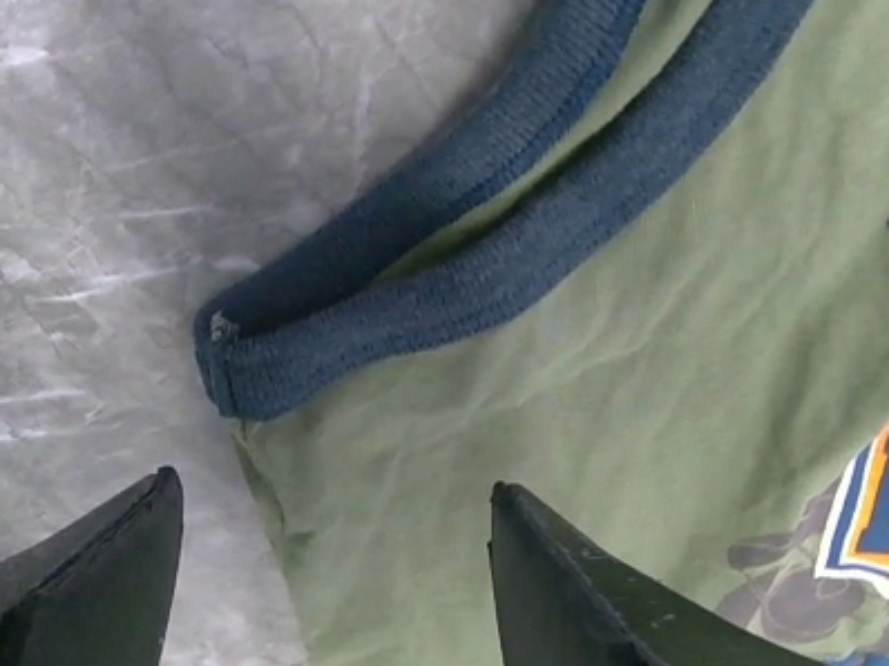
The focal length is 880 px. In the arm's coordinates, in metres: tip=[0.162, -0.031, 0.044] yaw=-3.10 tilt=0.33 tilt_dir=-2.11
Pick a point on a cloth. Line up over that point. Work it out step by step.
Cloth: pixel (655, 318)
Where the gripper would land: (316, 418)
Error right in the image ≈ 0.071 m
Error up in the image ≈ 0.009 m
Image right, in the arm's axes = (cos(yaw), sin(yaw)) = (cos(-3.10), sin(-3.10)) = (-0.999, -0.042)
Image up, in the arm's axes = (-sin(yaw), cos(yaw)) = (0.042, -0.999)
Move = error right × image right + error up × image up = 0.071 × (-0.999, -0.042) + 0.009 × (0.042, -0.999) = (-0.071, -0.012) m
Target = tip + move = (0.162, -0.031) + (-0.071, -0.012) = (0.091, -0.043) m
Length of the move = √((-0.071)² + (-0.012)²) = 0.072 m
Already lined up (within 0.02 m)? 0.072 ≥ 0.02, so no
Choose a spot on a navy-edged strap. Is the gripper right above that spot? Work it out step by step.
Navy-edged strap: pixel (273, 343)
Where the gripper would land: (316, 418)
Error right in the image ≈ -0.007 m
Error up in the image ≈ 0.016 m
Image right, in the arm's axes = (cos(yaw), sin(yaw)) = (cos(-3.10), sin(-3.10)) = (-0.999, -0.042)
Image up, in the arm's axes = (-sin(yaw), cos(yaw)) = (0.042, -0.999)
Move = error right × image right + error up × image up = -0.007 × (-0.999, -0.042) + 0.016 × (0.042, -0.999) = (0.008, -0.016) m
Target = tip + move = (0.162, -0.031) + (0.008, -0.016) = (0.170, -0.047) m
Length of the move = √(0.008² + (-0.016)²) = 0.018 m
Lined up (within 0.02 m)? 0.018 < 0.02, so yes
